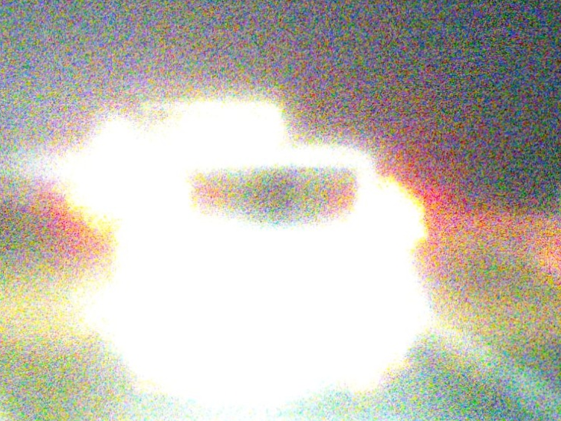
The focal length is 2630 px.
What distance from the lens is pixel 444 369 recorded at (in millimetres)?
15776

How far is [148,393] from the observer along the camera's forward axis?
15.9m

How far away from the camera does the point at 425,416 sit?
15739 mm

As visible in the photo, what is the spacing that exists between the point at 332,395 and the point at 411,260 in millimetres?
940

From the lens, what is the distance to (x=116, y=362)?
1580 cm

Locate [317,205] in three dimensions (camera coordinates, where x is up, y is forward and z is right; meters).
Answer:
(0.03, 15.91, 0.23)

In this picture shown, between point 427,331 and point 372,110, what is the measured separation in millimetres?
1374

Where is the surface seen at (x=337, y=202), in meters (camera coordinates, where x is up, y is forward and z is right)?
(0.05, 15.85, 0.34)

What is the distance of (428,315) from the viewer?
16.0 meters

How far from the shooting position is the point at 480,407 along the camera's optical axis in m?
15.7

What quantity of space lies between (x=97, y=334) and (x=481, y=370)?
2.31 meters

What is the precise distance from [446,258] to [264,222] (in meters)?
1.15

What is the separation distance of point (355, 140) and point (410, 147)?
0.36 m

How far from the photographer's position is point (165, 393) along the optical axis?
15725 mm

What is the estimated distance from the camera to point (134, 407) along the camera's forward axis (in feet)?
51.6

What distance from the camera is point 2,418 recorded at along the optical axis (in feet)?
56.0

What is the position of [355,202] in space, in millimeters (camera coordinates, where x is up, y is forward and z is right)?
(47, 15792, 452)
